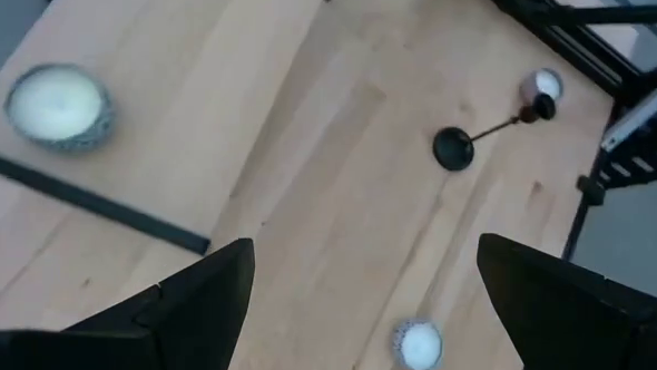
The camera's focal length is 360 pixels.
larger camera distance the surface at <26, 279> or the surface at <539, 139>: The surface at <539, 139>.
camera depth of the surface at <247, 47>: 33.3cm.
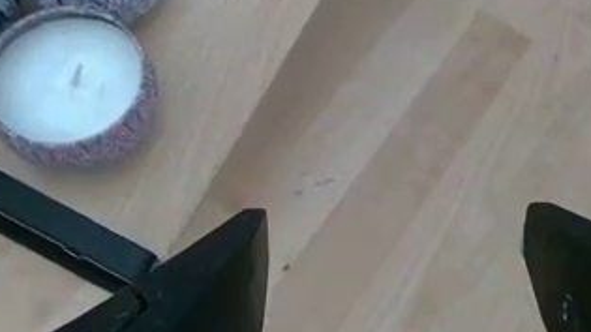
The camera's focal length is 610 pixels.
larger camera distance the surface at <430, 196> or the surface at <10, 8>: The surface at <430, 196>.
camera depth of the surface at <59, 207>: 21.4cm.
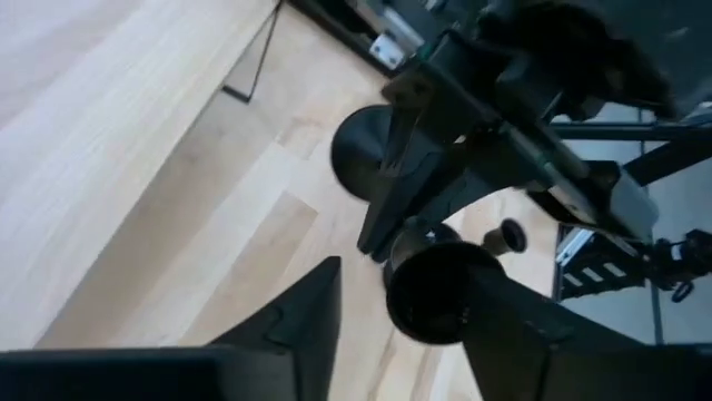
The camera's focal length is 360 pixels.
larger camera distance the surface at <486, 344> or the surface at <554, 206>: The surface at <554, 206>.
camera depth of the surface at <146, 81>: 24.2cm.
